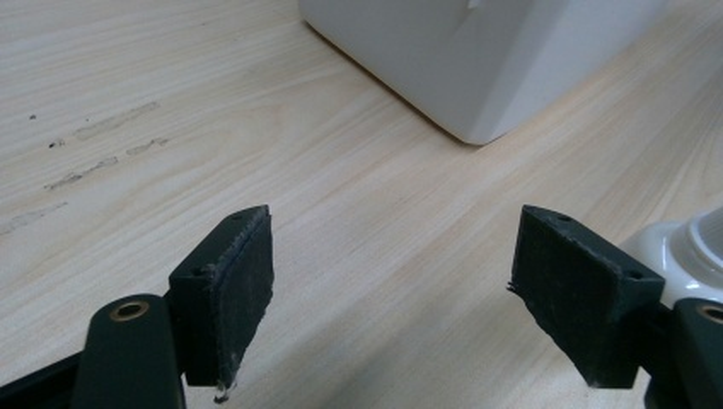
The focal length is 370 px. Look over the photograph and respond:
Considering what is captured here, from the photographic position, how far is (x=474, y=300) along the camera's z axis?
14.6 cm

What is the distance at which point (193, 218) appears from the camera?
0.503ft

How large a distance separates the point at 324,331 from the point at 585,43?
17.8cm

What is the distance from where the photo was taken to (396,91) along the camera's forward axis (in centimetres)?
20.9

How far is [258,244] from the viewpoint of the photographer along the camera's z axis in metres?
0.085

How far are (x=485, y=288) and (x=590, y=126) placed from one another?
136mm

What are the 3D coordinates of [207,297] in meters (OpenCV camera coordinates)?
(-0.027, 0.016, 0.064)

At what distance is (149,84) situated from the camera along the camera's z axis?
0.197 m

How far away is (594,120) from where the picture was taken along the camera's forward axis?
223mm

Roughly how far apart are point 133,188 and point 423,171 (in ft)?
0.431

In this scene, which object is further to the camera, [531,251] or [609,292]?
[531,251]

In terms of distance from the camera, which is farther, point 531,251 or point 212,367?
point 531,251

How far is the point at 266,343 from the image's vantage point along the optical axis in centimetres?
12.8

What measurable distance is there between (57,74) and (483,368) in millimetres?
249

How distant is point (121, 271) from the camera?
0.449ft

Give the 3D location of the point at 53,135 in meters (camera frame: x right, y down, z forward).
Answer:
(-0.143, -0.032, 0.170)

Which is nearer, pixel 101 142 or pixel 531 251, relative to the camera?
pixel 531 251
